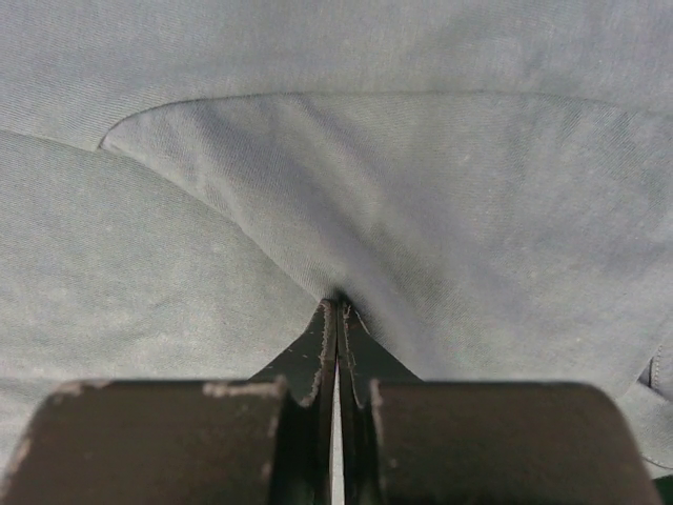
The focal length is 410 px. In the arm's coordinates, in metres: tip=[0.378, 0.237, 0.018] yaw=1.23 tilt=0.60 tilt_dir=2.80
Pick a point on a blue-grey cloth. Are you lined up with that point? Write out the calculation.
Blue-grey cloth: at (221, 165)
Spot straight below the gripper: (335, 305)
Offset right in the image ~ -0.036 m
Offset up in the image ~ 0.052 m
Image right, in the arm's axes = (cos(yaw), sin(yaw)) = (cos(1.23), sin(1.23)) = (0.334, 0.942)
Image up, in the arm's axes = (-sin(yaw), cos(yaw)) = (-0.942, 0.334)
Move = offset right * image right + offset up * image up = -0.036 * (0.334, 0.942) + 0.052 * (-0.942, 0.334) = (-0.061, -0.017) m
Goal = tip + move = (0.378, 0.237) + (-0.061, -0.017) = (0.317, 0.220) m
Distance to move = sqrt((-0.061)**2 + (-0.017)**2) = 0.063 m
Lined up (within 0.02 m)? 0.063 >= 0.02, so no
